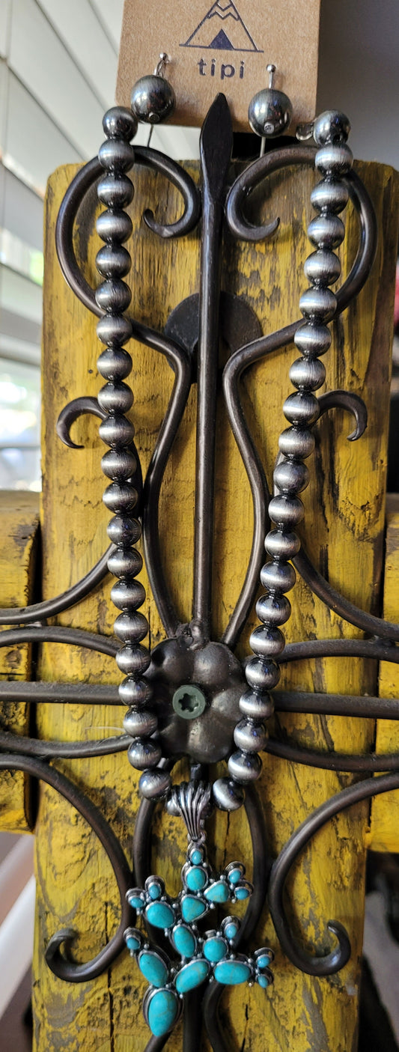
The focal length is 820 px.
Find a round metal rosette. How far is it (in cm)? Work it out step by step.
Location: (186, 707)
Edge pixels: (188, 633), (204, 763)
Span in the image = √((204 - 188)² + (763 - 633)²) = 131 px
Actual span ≈ 4.5 cm
Distance from the camera = focal length × actual span / span in the image = 820 × 4.5 / 131 = 28.2 cm
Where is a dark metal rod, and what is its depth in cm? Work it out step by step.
Location: (209, 347)
Edge pixels: (205, 638), (218, 95)
Span in the image = √((218 - 205)² + (638 - 95)²) = 543 px
Actual span ≈ 18.1 cm
Distance from the camera = focal length × actual span / span in the image = 820 × 18.1 / 543 = 27.3 cm
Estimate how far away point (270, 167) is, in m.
0.267
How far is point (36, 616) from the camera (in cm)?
29.5
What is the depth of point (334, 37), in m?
0.395
